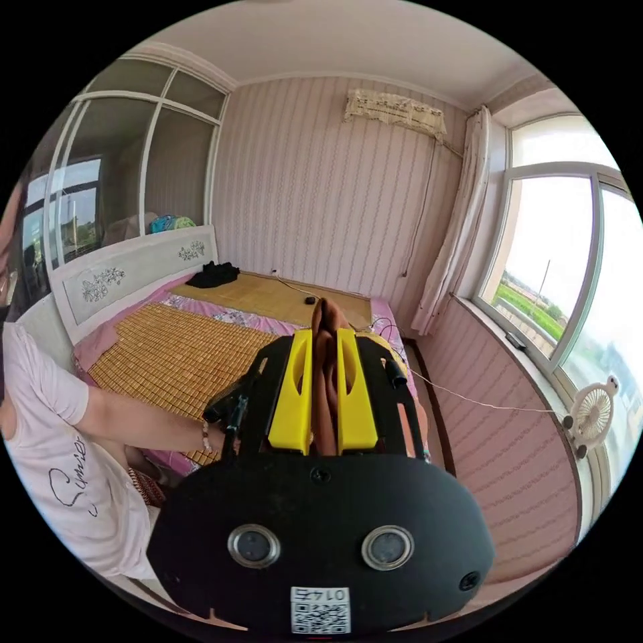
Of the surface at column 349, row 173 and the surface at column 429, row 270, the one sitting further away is the surface at column 429, row 270.
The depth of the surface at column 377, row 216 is 1.5 m.
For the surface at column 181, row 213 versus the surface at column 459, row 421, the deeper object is the surface at column 181, row 213.
